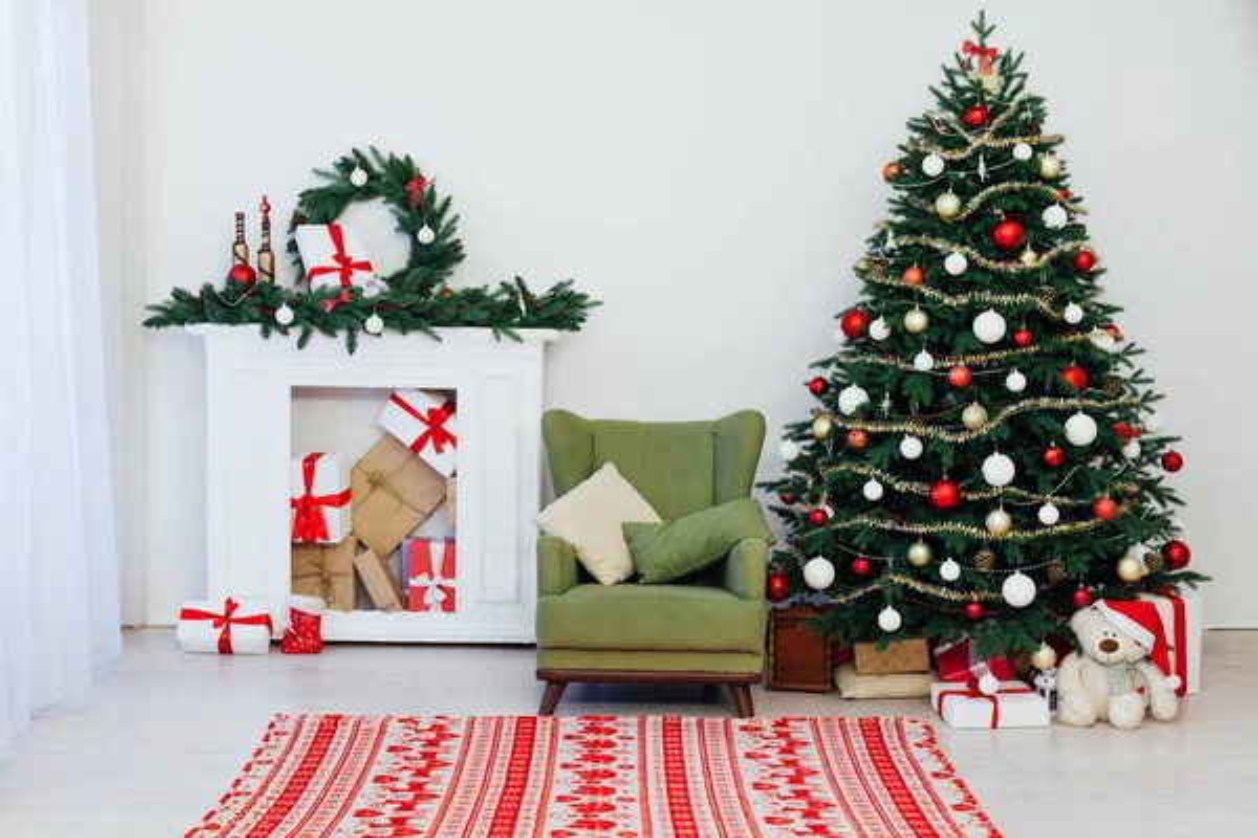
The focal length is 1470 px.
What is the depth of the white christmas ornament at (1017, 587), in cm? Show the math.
Edge pixels: (1018, 571), (1018, 608)
Actual size ~ 11.4 cm
Size in pixels = 608 - 571 = 37 px
Distance = focal length * actual size / size in pixels = 1470 * 11.4 / 37 = 452.9 cm
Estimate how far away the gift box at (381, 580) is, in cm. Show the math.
Edge pixels: (362, 549), (393, 612)
Actual size ~ 26.9 cm
Size in pixels = sqrt((393 - 362)**2 + (612 - 549)**2) = 70 px
Distance = focal length * actual size / size in pixels = 1470 * 26.9 / 70 = 564.9 cm
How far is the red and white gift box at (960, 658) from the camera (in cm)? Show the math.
Edge pixels: (935, 665), (1012, 663)
Actual size ~ 25.5 cm
Size in pixels = sqrt((1012 - 935)**2 + (665 - 663)**2) = 77 px
Distance = focal length * actual size / size in pixels = 1470 * 25.5 / 77 = 486.8 cm
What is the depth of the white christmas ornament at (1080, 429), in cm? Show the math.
Edge pixels: (1080, 412), (1080, 446)
Actual size ~ 10.8 cm
Size in pixels = 446 - 412 = 34 px
Distance = focal length * actual size / size in pixels = 1470 * 10.8 / 34 = 466.9 cm
